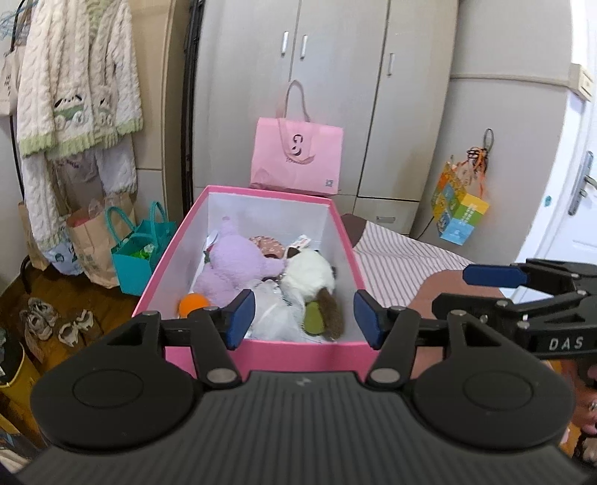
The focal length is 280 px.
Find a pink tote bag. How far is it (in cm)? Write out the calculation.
Location: (297, 160)
Edges: (256, 132), (342, 141)
Span in pixels = √((342 − 256)² + (141 − 132)²) = 86 px
Real span ≈ 31.1 cm
Depth = focal length × real span ÷ span in pixels = 280 × 31.1 ÷ 86 = 101.3 cm
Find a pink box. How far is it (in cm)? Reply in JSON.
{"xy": [261, 353], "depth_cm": 19.6}
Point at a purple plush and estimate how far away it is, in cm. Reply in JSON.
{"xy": [231, 267], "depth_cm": 33.2}
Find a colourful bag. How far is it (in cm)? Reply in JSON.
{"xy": [459, 213], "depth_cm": 82.5}
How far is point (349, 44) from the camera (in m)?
0.880
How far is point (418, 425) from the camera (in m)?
0.042
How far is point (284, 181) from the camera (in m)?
0.965
